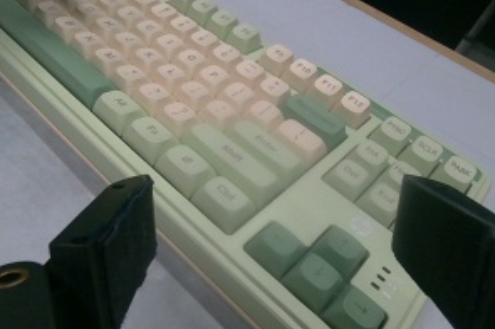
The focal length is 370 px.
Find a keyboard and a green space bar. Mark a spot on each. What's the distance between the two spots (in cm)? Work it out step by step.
Keyboard: at (188, 103), depth ≈ 18.8 cm
Green space bar: at (62, 61), depth ≈ 18.5 cm
Gap in the image plane ≈ 6.7 cm
Depth gap = 18.8 - 18.5 = 0.3 cm
Distance = sqrt(gap in the image plane^2 + depth gap^2) = sqrt(6.7^2 + 0.3^2) = 6.7 cm
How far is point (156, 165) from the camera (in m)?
0.161
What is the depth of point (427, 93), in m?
0.324
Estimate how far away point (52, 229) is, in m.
0.153
